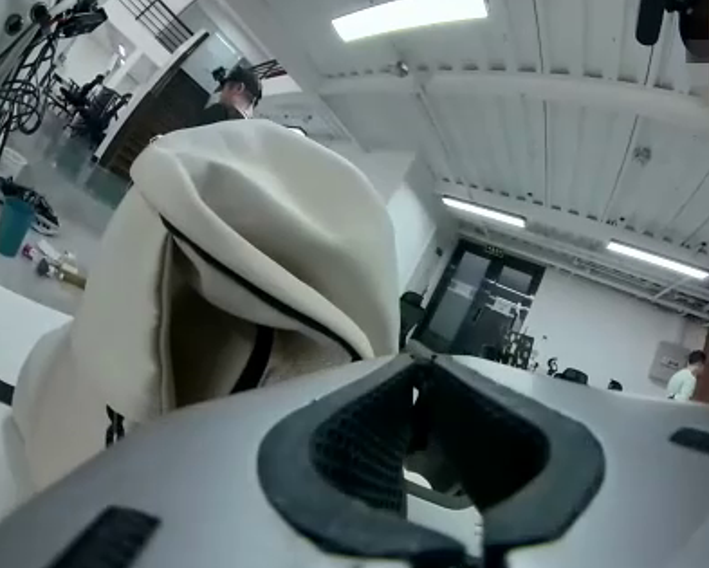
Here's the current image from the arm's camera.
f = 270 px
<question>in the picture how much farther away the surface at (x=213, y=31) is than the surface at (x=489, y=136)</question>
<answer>by 5.5 feet</answer>
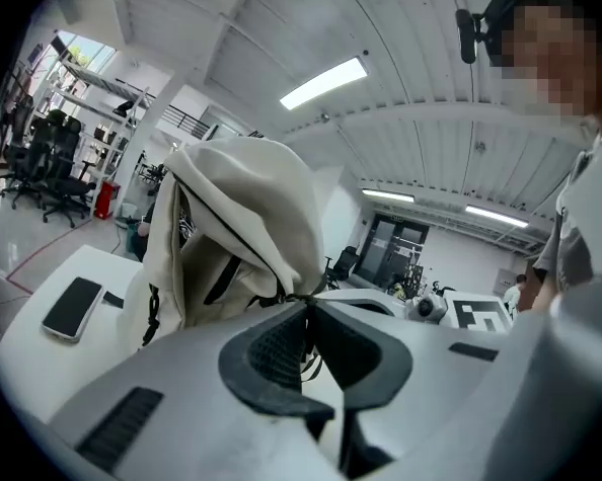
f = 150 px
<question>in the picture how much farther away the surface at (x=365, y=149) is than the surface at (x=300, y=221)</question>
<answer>by 7.3 feet</answer>
